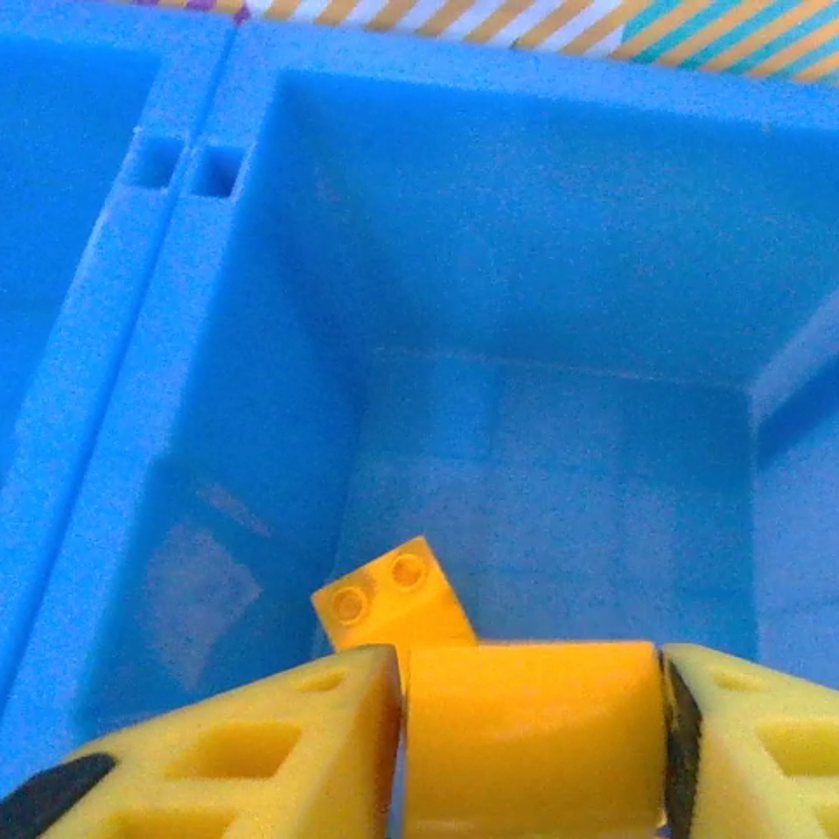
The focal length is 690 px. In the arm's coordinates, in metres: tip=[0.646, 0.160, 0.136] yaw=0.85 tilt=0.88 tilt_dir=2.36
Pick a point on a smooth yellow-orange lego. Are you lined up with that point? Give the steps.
Smooth yellow-orange lego: pixel (525, 755)
Spot straight below the gripper: (527, 680)
Offset right in the image ≈ -0.001 m
Offset up in the image ≈ -0.009 m
Image right, in the arm's axes = (cos(yaw), sin(yaw)) = (cos(0.85), sin(0.85)) = (0.660, 0.751)
Image up, in the arm's axes = (-sin(yaw), cos(yaw)) = (-0.751, 0.660)
Move = offset right * image right + offset up * image up = -0.001 * (0.660, 0.751) + (-0.009) * (-0.751, 0.660) = (0.006, -0.007) m
Goal = tip + move = (0.646, 0.160) + (0.006, -0.007) = (0.652, 0.153) m
Distance to move = sqrt(0.006^2 + (-0.007)^2) = 0.009 m
Lined up (within 0.02 m)? 0.009 < 0.02, so yes
